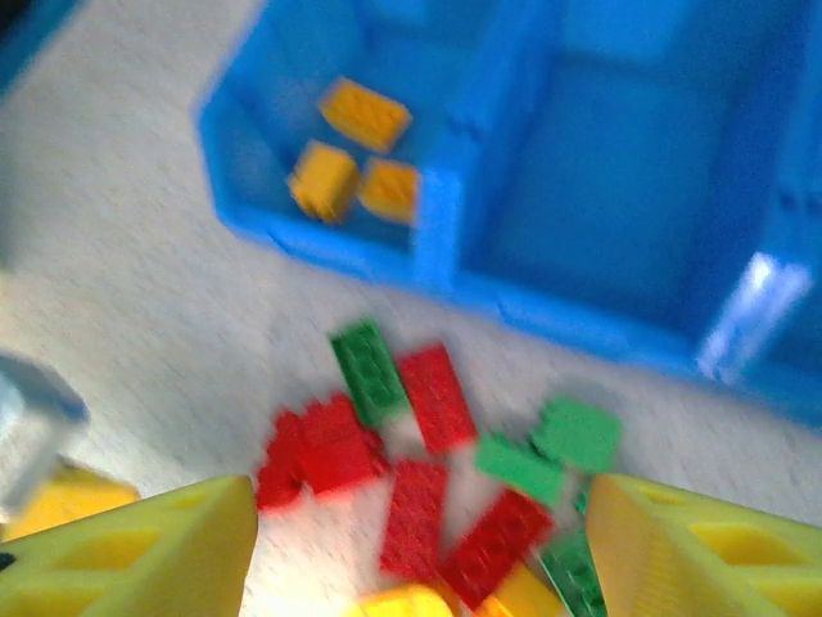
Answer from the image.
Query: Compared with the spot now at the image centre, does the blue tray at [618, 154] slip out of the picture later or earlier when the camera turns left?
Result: earlier
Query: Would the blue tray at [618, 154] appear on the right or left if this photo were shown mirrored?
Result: left
